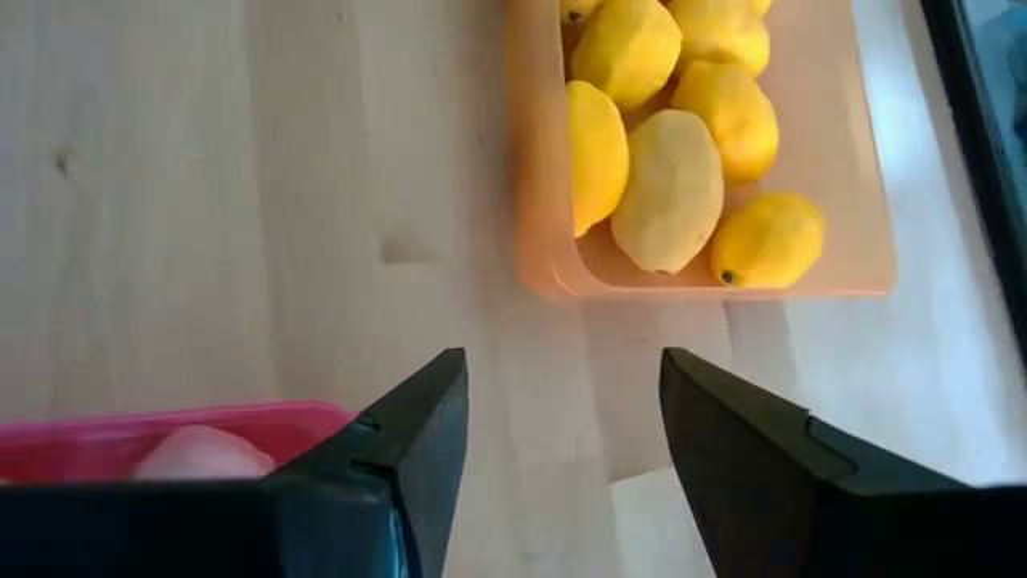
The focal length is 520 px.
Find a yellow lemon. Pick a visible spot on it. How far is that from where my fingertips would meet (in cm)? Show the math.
Where the fingertips would meet: at (564, 377), depth: about 10.9 cm
Yellow lemon: at (718, 93), depth: about 27.0 cm
Ahead = object depth - fingertip depth = 27.0 - 10.9 = 16.1 cm
Right of the fingertips: about 9.6 cm
Down from the fingertips: about -12.0 cm
Straight-line distance = sqrt(ahead^2 + right^2 + down^2) = sqrt(16.1^2 + 9.6^2 + (-12.0)^2) = 22.3 cm
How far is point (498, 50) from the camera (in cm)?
27.4
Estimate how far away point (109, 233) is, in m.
0.194
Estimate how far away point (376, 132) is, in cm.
24.1
